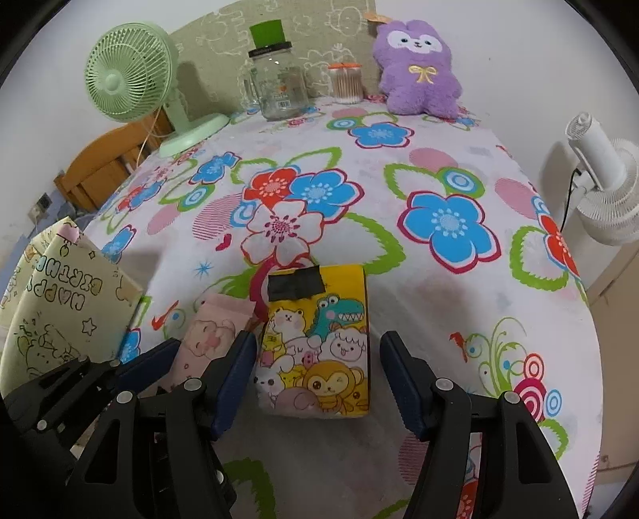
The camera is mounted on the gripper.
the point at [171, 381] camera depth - 11.7 centimetres.
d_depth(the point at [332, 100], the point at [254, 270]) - 22.2 centimetres.
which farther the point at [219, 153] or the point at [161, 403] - The point at [219, 153].
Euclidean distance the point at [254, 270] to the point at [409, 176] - 15.9 centimetres.
